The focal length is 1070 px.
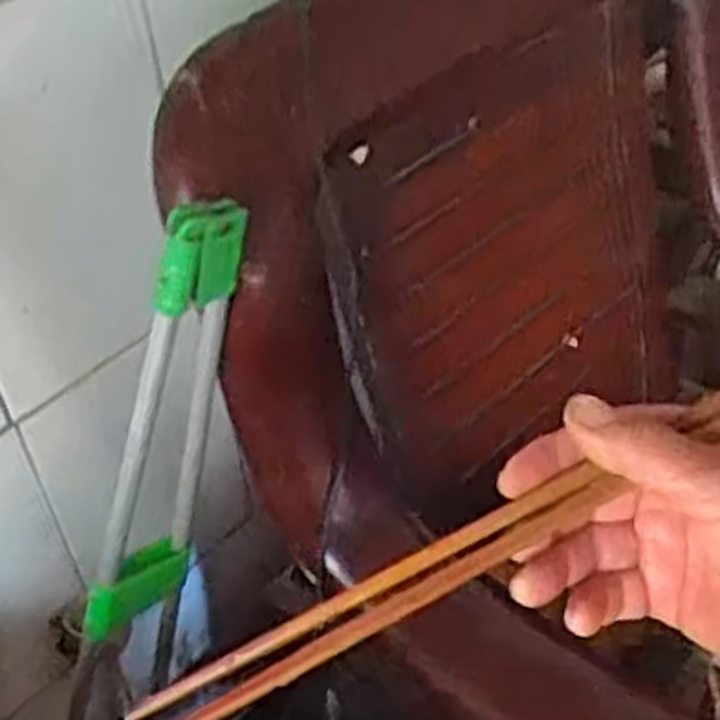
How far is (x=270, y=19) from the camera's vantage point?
2.347 ft

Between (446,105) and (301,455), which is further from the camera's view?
(446,105)

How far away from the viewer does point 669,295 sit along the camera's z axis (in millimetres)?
1215

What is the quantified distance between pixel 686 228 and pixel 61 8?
27.51 inches

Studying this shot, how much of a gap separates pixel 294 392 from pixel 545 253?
18.31 inches

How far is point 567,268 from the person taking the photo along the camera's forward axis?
1.20m

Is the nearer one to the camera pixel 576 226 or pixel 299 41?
pixel 299 41

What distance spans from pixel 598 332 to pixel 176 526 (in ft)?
1.71

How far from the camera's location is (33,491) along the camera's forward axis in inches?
37.07

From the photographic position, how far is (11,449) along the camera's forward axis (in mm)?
905

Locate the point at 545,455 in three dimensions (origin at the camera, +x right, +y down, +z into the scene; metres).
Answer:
(0.066, 0.034, 0.379)

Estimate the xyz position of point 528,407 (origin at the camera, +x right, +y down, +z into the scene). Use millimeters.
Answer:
(179, 51, 1135)

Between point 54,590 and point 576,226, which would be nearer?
point 54,590

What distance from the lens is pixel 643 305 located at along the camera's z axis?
1224 millimetres

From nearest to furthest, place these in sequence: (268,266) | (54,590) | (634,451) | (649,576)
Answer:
(634,451)
(649,576)
(268,266)
(54,590)

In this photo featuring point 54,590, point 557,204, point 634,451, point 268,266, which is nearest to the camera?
point 634,451

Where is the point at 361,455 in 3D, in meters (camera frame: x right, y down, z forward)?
(0.002, 0.080, 0.898)

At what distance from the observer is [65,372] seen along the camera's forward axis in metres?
0.90

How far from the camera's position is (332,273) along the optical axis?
85.3 cm

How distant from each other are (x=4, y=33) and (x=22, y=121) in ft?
0.19

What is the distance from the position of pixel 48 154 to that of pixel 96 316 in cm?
13.5

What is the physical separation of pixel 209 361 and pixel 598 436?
45.6cm

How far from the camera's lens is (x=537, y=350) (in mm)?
1108
